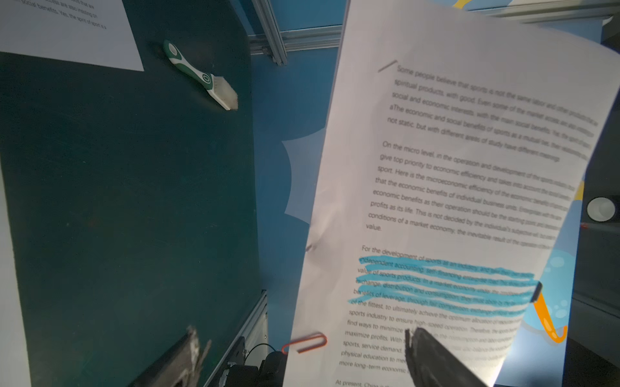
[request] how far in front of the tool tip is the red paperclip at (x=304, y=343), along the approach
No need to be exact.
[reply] about 0.03 meters
